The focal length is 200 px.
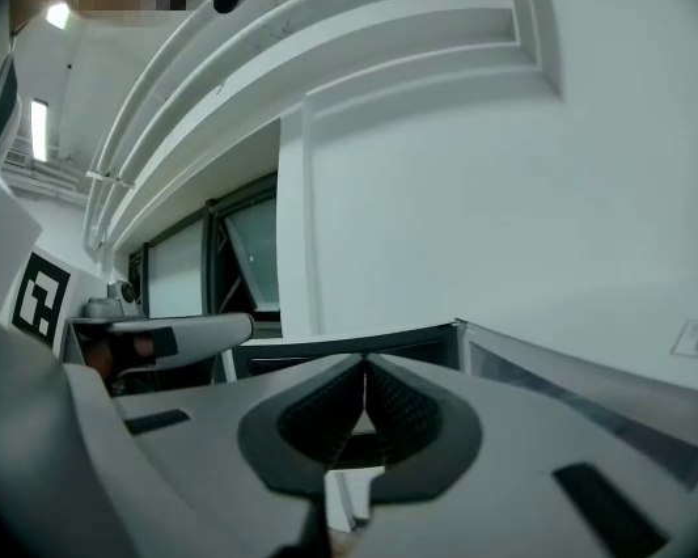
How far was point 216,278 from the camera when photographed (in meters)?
1.100

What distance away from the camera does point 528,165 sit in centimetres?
37.3

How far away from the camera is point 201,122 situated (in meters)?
0.693

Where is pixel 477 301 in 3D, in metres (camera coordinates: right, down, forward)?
(0.313, 0.063, 0.434)

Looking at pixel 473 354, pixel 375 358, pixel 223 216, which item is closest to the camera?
pixel 375 358

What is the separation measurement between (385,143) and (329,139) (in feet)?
0.680

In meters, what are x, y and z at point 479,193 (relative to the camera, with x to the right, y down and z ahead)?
(0.347, -0.222, 0.431)

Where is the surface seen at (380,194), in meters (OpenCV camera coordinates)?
(0.089, -0.242, 0.531)

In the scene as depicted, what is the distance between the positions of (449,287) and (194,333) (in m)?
0.493

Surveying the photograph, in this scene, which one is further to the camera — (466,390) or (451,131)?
(451,131)

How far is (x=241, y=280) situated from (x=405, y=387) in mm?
1384

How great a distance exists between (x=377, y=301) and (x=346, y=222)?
24.6cm

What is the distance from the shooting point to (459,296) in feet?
1.480

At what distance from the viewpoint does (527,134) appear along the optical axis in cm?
36.4

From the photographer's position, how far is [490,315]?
0.422m

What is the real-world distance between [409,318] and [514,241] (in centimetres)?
33.7

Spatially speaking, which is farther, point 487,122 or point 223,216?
point 223,216

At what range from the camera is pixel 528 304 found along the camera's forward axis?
0.386 m

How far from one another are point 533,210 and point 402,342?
0.497 metres

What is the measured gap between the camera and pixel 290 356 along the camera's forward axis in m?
0.264

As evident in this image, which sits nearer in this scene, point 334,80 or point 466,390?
point 466,390

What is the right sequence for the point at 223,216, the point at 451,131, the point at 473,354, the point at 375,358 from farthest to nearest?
1. the point at 223,216
2. the point at 451,131
3. the point at 473,354
4. the point at 375,358

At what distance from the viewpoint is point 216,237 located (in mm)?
1113
